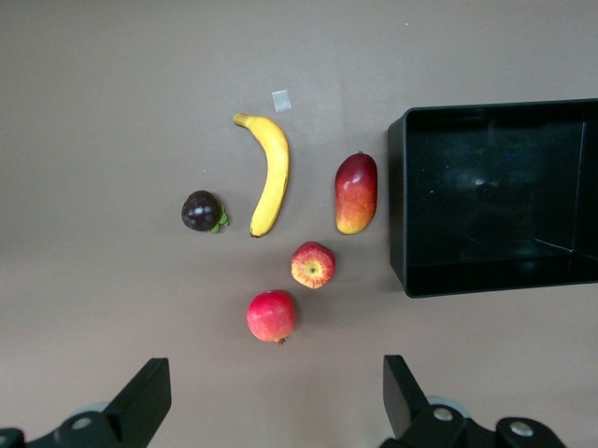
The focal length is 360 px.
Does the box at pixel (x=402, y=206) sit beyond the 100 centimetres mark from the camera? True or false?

false

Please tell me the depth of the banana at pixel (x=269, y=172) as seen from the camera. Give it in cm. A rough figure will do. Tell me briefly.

Maybe 54 centimetres.

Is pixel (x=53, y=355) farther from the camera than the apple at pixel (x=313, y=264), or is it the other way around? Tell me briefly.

Looks like pixel (x=53, y=355).

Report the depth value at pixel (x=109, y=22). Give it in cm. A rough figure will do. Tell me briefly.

Maybe 54 centimetres.

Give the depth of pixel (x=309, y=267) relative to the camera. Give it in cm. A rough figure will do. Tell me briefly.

I'd estimate 54 centimetres.

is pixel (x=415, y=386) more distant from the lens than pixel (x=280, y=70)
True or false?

false

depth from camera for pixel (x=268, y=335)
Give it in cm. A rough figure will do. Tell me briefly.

Roughly 56 centimetres from the viewpoint.

